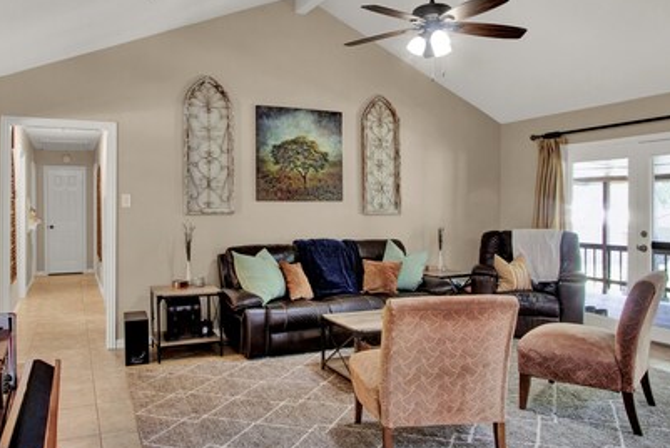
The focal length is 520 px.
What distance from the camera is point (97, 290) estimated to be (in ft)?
25.0

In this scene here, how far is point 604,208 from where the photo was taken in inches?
221

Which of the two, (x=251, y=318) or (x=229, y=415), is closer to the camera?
(x=229, y=415)

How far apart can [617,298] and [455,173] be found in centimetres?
219

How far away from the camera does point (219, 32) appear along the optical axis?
4.94 m

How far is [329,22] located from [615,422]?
14.6 ft

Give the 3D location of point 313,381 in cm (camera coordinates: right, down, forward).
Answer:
(-16, 113, 382)

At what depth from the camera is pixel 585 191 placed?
578cm

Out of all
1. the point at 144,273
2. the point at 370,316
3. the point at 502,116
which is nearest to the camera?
the point at 370,316

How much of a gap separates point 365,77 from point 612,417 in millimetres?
3978

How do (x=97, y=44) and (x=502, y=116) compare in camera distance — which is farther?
(x=502, y=116)

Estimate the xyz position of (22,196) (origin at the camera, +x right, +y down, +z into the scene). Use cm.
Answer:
(-435, -39, 703)

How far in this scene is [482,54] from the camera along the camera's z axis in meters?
5.44

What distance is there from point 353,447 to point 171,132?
128 inches

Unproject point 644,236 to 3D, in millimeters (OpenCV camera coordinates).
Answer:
(3019, 108, 5203)

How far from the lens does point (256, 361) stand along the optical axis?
14.0 ft

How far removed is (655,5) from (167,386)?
461cm

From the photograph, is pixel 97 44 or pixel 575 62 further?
pixel 575 62

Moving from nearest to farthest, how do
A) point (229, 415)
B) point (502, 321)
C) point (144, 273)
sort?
point (502, 321), point (229, 415), point (144, 273)

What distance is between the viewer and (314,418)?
125 inches

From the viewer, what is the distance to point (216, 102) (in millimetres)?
4934

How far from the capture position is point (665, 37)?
4222mm

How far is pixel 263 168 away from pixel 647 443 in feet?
12.3
